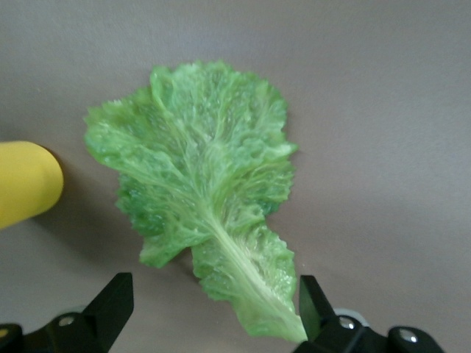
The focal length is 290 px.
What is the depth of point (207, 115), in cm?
15.9
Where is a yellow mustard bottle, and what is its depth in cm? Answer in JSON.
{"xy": [32, 178], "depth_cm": 15.7}
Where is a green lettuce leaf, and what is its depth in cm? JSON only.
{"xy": [195, 143], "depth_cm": 15.7}
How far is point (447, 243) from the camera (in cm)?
18.0
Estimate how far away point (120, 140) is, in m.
0.157
